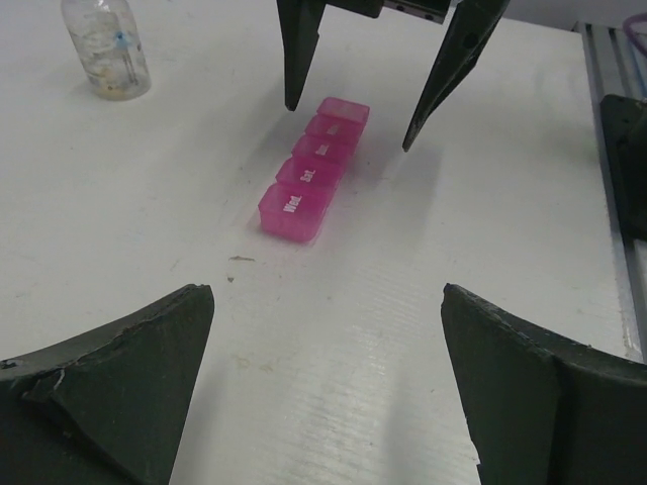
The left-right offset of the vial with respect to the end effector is 17.3cm to the left.
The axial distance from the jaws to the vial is 23.9cm.
